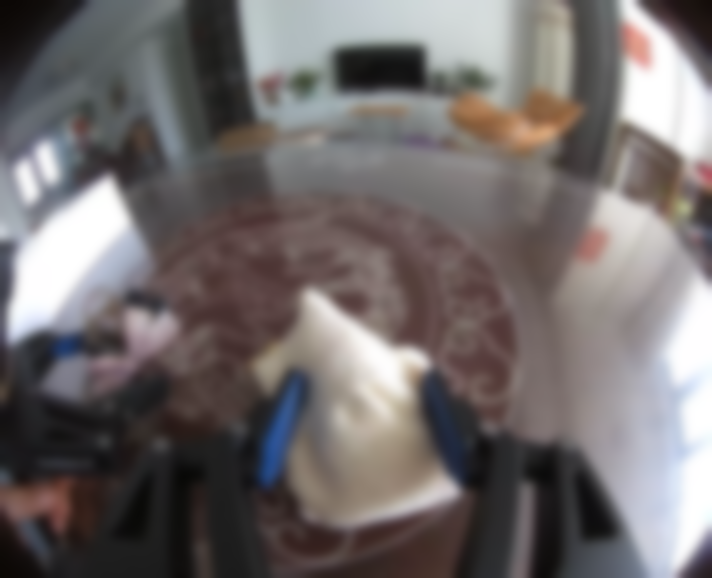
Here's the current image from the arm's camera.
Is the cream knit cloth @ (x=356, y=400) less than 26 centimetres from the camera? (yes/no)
Yes
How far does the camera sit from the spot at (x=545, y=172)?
34.7 centimetres
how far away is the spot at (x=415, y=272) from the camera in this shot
19.6 centimetres
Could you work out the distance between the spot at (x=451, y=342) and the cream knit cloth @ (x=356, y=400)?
7.5 centimetres
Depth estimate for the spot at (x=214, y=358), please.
15.7 centimetres
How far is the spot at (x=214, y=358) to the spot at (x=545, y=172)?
52.2 centimetres
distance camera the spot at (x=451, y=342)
15.5 centimetres
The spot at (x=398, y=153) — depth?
38.0 centimetres
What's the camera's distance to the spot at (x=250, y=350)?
16.0 centimetres
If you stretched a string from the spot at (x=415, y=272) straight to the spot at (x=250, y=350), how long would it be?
12.6 centimetres
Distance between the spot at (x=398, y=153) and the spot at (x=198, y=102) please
359.8 centimetres
